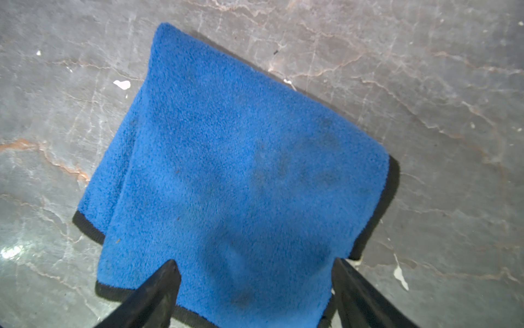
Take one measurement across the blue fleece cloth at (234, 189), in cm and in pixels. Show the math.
Actual span ≈ 14.8 cm
Opposite edges: (182, 306), (281, 84)
Apparent span = √((281 − 182)² + (306 − 84)²) = 243 px
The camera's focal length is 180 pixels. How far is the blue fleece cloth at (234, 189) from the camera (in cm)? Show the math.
Distance from the camera = focal length × actual span ÷ apparent span = 180 × 14.8 ÷ 243 = 11.0 cm
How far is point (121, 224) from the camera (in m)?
0.12
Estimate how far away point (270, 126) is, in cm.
11.4
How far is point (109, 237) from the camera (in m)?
0.12
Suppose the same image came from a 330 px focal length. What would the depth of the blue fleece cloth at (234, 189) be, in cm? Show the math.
Distance from the camera = focal length × actual span ÷ apparent span = 330 × 14.8 ÷ 243 = 20.1 cm
